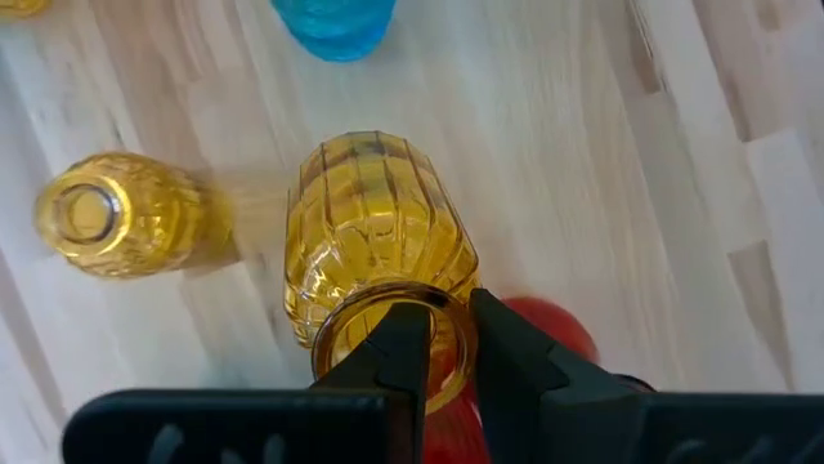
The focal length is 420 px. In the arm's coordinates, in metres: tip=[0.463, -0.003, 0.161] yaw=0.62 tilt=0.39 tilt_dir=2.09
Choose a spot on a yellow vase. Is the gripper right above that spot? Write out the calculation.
Yellow vase: pixel (379, 246)
Spot straight below the gripper: (453, 308)
Error right in the picture ≈ -0.019 m
Error up in the picture ≈ 0.016 m
Picture right, in the arm's axes = (cos(yaw), sin(yaw)) = (cos(0.62), sin(0.62)) = (0.814, 0.581)
Picture up, in the arm's axes = (-sin(yaw), cos(yaw)) = (-0.581, 0.814)
Move = error right * picture right + error up * picture up = -0.019 * (0.814, 0.581) + 0.016 * (-0.581, 0.814) = (-0.025, 0.002) m
Target = tip + move = (0.463, -0.003) + (-0.025, 0.002) = (0.438, -0.001) m
Length of the move = sqrt((-0.025)^2 + 0.002^2) = 0.025 m
Lined up (within 0.02 m)? 0.025 >= 0.02, so no
